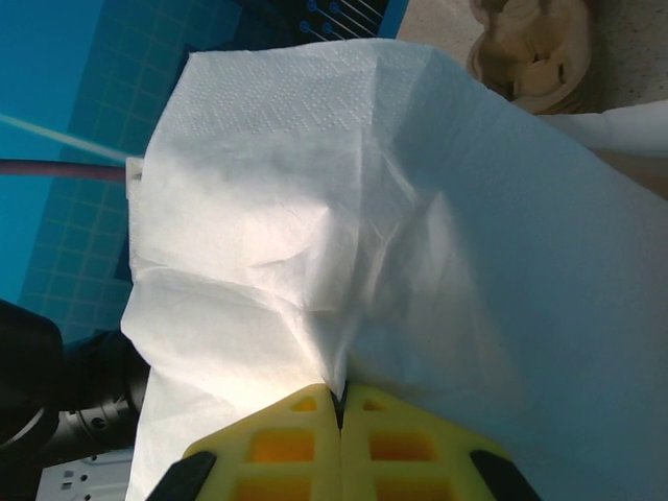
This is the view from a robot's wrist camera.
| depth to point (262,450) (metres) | 0.071 |
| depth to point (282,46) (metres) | 0.675 |
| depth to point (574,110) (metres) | 0.332 |
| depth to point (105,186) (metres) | 0.600 |
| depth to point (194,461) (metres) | 0.060 |
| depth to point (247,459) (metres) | 0.064 |
